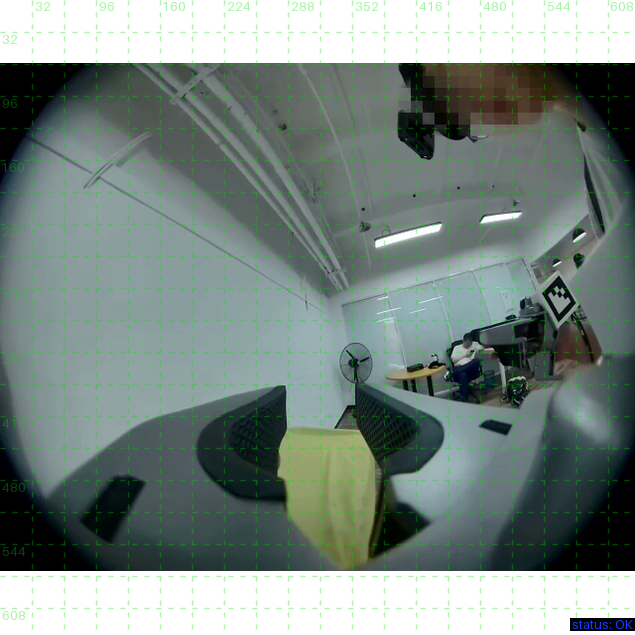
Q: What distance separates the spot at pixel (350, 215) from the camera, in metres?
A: 2.48 m
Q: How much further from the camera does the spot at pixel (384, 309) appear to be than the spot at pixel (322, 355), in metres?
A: 0.66 m
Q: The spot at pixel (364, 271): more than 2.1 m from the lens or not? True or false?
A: True
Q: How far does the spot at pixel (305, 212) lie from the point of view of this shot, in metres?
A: 1.38 m
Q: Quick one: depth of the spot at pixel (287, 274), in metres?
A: 1.90 m
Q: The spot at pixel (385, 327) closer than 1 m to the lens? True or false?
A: False
